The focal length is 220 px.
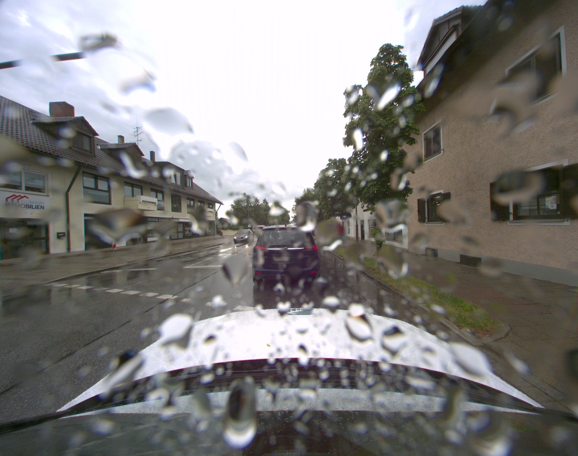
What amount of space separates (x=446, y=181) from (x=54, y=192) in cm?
2134

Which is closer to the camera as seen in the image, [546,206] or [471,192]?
[546,206]

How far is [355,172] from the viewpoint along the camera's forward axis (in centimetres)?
738

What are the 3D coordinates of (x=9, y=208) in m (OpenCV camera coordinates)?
(-14.73, -0.96, 11.25)

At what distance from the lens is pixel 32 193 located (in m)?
12.3

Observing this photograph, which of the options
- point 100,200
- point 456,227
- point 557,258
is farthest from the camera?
point 100,200

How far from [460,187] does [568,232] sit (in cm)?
349

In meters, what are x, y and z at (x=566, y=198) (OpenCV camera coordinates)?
(5.85, -0.61, 4.64)

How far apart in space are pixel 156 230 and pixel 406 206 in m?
25.4

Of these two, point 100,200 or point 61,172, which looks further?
point 100,200

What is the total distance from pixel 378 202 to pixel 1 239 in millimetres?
17893

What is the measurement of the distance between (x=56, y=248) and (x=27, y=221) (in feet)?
6.91

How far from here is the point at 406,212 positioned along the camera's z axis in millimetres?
12100

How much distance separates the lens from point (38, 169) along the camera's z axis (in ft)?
41.2

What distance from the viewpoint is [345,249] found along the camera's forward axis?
47.1ft

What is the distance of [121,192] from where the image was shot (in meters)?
18.3

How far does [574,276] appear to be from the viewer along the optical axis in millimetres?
4626

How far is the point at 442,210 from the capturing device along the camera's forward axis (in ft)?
29.0

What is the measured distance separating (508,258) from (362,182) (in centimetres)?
457

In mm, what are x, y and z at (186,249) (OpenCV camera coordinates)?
(-8424, 1817, 17120)

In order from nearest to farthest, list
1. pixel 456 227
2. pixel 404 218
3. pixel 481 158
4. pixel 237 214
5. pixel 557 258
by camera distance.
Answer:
pixel 557 258, pixel 481 158, pixel 456 227, pixel 404 218, pixel 237 214

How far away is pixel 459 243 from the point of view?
26.3 feet

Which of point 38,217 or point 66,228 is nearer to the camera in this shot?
point 38,217
